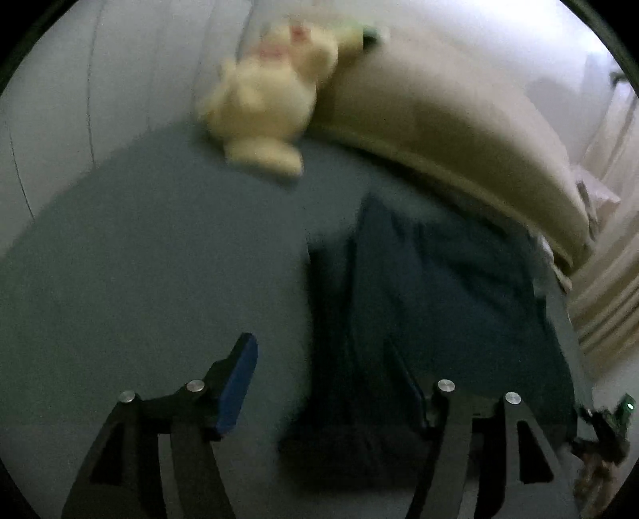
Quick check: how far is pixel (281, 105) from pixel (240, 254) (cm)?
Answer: 20.8 cm.
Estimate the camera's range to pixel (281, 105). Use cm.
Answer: 26.9 cm.
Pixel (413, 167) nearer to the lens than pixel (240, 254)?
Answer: No.
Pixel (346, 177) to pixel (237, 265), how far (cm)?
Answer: 28.9 cm.
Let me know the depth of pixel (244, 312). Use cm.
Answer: 19.9 cm.
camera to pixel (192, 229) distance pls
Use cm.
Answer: 23.3 cm.
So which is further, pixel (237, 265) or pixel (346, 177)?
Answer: Pixel (346, 177).
